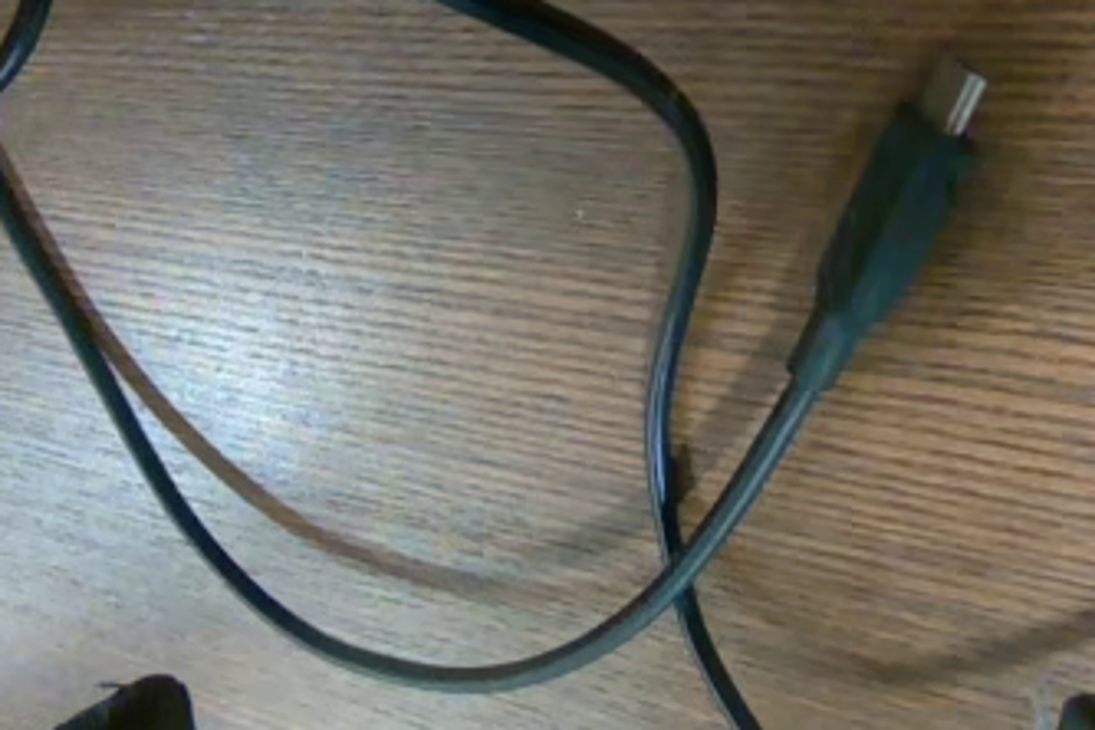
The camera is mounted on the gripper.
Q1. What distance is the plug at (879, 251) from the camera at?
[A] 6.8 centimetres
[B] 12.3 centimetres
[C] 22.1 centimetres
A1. B

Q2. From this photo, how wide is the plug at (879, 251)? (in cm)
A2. 1.1 centimetres.

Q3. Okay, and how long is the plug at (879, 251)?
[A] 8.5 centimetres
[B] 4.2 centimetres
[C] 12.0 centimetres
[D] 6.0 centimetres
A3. B

